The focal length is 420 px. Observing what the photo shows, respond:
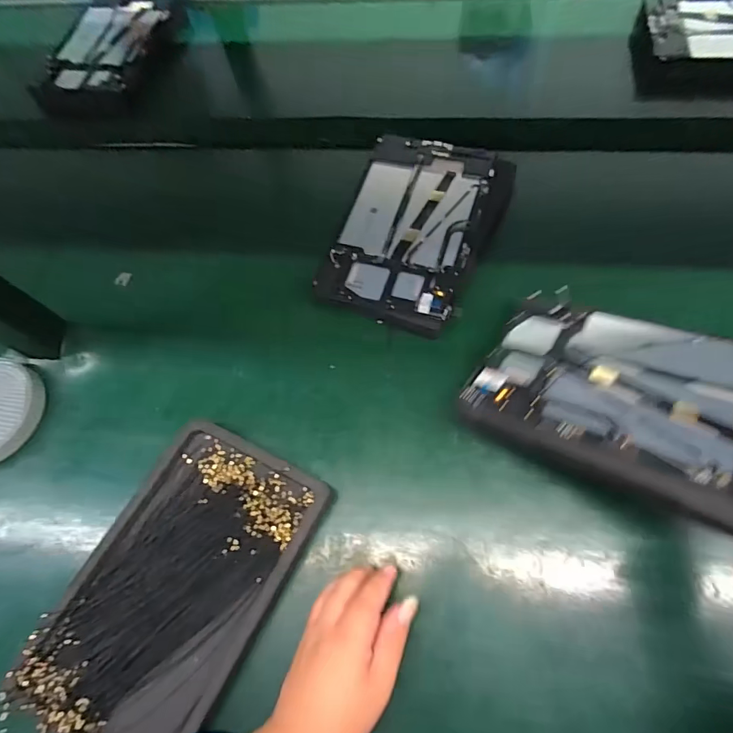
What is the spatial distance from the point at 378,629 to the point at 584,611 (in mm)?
166

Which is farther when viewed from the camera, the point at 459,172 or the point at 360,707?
the point at 459,172

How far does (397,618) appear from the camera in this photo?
0.29m

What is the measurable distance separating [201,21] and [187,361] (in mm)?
678

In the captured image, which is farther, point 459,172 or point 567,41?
point 567,41

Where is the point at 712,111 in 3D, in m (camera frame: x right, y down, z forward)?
(0.523, -0.381, 0.626)

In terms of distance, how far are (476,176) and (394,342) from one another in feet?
0.75

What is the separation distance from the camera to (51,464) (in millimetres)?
433

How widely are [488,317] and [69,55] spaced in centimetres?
72.0

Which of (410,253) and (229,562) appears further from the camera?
(410,253)

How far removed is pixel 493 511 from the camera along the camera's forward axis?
35.7cm

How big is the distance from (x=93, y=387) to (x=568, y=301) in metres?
0.49

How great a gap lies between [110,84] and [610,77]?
0.73 meters

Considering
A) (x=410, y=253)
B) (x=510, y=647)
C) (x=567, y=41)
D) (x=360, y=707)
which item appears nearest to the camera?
(x=360, y=707)

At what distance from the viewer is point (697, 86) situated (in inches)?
24.09

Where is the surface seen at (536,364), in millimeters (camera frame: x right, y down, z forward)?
(153, -1, 365)

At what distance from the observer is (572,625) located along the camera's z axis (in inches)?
12.09

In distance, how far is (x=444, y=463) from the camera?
0.38 metres

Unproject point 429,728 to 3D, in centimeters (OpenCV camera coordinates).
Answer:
(4.9, 27.2, 29.8)

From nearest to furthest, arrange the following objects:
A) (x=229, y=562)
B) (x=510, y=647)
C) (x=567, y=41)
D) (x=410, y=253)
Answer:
1. (x=510, y=647)
2. (x=229, y=562)
3. (x=410, y=253)
4. (x=567, y=41)

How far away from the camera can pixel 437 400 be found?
0.40 m

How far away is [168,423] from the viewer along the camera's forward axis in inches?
17.20

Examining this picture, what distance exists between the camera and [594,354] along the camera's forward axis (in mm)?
361
